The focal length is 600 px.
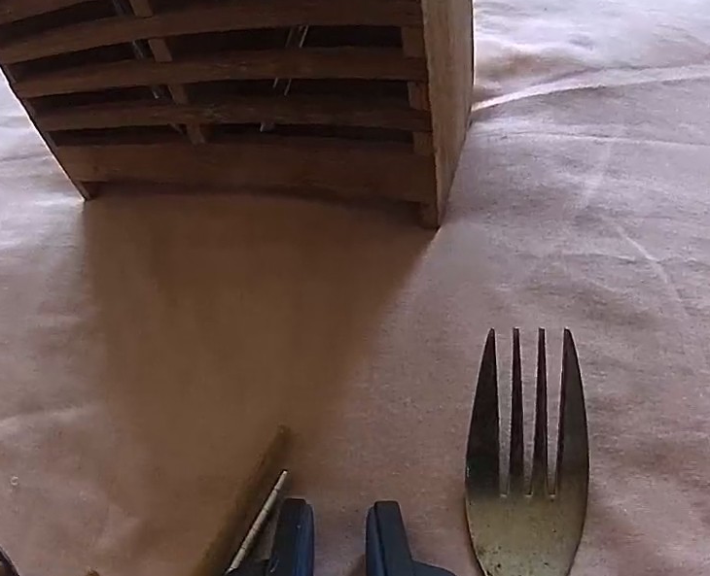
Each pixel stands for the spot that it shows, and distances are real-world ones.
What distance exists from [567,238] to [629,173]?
37mm

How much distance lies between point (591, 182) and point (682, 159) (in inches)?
1.38

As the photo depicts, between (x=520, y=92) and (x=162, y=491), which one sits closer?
(x=162, y=491)

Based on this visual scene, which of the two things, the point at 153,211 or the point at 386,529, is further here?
the point at 153,211

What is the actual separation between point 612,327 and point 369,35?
8.9cm

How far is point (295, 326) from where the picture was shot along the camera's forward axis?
149 mm

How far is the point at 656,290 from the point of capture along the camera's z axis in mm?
140

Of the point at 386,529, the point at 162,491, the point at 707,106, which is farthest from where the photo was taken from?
the point at 707,106

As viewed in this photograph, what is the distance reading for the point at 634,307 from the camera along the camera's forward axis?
0.14 meters

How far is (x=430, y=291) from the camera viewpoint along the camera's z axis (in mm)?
150

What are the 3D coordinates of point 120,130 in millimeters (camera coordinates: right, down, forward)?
(-74, -52, 176)

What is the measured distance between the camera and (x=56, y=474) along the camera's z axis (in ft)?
0.44

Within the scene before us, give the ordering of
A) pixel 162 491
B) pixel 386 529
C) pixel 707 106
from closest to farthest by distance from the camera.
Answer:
1. pixel 386 529
2. pixel 162 491
3. pixel 707 106

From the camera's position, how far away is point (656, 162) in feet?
0.55

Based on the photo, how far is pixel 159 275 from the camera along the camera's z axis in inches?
6.63

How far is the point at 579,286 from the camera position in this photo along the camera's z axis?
14.4cm

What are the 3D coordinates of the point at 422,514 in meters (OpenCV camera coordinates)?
(0.014, 0.046, 0.116)

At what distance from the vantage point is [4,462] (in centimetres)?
13.7

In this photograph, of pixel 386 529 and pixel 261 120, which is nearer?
pixel 386 529

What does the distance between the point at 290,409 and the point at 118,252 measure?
8.3 centimetres

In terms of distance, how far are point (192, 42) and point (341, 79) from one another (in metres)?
0.04

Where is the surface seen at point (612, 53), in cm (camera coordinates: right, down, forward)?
(9.9, -9.3, 20.6)

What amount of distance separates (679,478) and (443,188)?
0.314 feet
